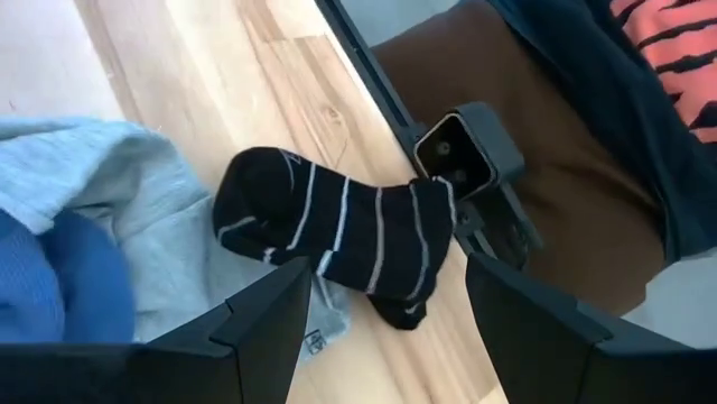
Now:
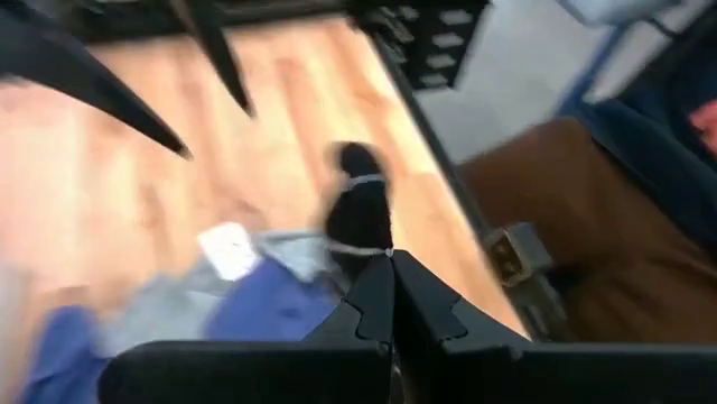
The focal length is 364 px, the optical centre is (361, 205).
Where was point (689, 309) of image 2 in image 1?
[594, 215]
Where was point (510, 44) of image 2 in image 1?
out of view
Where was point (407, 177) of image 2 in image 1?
[278, 38]
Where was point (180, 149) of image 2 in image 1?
moved
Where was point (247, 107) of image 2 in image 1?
moved
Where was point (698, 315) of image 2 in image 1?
[601, 221]
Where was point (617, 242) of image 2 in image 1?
[530, 149]
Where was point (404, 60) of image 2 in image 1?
out of view
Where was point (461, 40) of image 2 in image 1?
out of view
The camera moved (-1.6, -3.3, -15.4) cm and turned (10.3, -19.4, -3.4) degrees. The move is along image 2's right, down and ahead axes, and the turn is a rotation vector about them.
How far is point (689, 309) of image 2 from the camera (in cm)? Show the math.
Match in image 1: (594, 215)
Lens distortion: small
Without the rotation = (594, 215) rotated by (-10.3, 19.4, 3.4) degrees = (837, 323)
Shift in x = 837 − 689 = 148 px
Pixels from centre = 837 − 361 = 476 px
Depth = (focal length × move right − pixels from centre × move ahead) / shift = (364 × (-1.6) − 476 × (-15.4)) / 148 = (-582.4 − (-7330.4)) / 148 = 6748 / 148 = 45.6 cm
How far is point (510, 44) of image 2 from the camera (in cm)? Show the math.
Match in image 1: out of view, so can't triangulate
Depth by eye ≈ 176.1 cm
